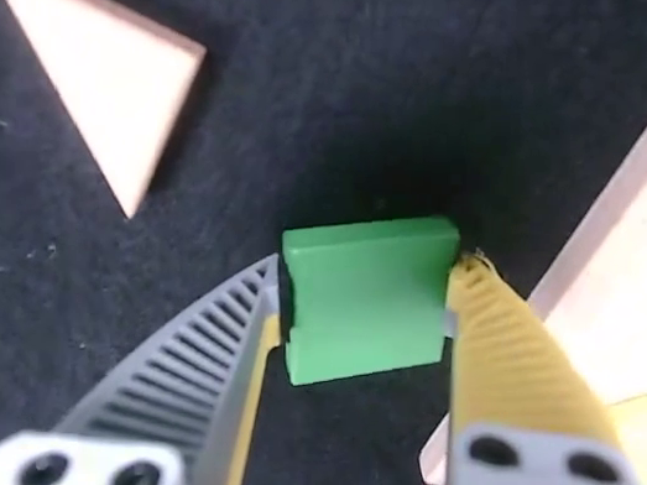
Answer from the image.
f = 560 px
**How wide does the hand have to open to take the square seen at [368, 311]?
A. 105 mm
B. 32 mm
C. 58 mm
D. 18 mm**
B

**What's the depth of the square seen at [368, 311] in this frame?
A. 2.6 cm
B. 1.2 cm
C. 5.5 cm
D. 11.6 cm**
D

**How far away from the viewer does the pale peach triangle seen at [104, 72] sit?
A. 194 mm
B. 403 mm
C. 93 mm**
C

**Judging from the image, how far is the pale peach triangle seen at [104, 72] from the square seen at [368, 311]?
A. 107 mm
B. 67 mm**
B

